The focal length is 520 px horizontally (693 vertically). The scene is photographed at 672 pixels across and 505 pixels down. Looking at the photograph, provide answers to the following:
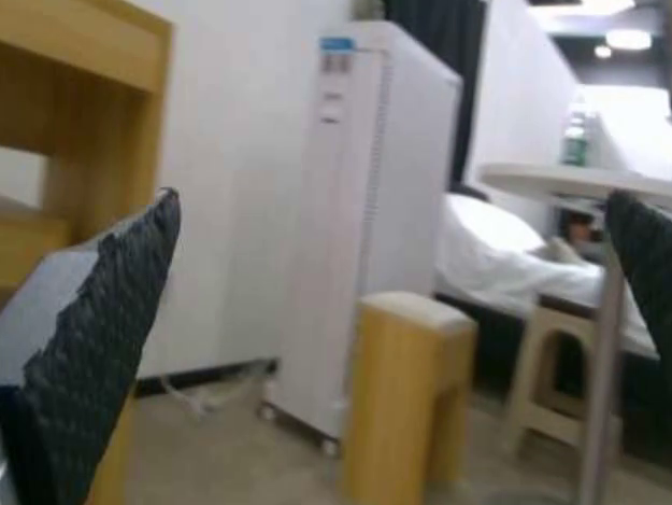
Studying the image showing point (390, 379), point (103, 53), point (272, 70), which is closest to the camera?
point (103, 53)

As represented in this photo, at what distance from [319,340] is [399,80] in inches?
26.18

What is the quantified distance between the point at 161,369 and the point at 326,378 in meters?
0.629

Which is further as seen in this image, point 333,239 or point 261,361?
point 261,361

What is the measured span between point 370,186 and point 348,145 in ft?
0.404

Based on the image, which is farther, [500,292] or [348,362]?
[500,292]

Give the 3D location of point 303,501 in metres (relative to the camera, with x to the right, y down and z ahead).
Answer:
(-0.083, 0.489, 1.404)

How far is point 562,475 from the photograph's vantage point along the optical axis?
6.164ft

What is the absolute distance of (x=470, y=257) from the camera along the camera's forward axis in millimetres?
2617

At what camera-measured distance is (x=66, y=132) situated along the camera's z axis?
1.073m

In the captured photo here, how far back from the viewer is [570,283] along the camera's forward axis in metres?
2.316

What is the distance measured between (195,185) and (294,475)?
841 mm

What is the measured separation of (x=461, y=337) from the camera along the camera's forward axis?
1.493 meters

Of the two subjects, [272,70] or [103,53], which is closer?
[103,53]

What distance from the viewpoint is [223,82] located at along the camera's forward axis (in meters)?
1.912

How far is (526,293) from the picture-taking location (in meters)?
2.428

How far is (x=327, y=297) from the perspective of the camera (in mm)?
1669

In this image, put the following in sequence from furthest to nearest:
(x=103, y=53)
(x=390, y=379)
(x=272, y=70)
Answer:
(x=272, y=70)
(x=390, y=379)
(x=103, y=53)

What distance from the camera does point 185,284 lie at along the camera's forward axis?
192.0cm

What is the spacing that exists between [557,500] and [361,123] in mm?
1093

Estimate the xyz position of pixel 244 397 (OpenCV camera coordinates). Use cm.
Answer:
(-34.0, 40.6, 199.6)

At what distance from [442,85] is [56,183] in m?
1.251

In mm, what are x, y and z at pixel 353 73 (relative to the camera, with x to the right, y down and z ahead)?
(55, -416, 1606)
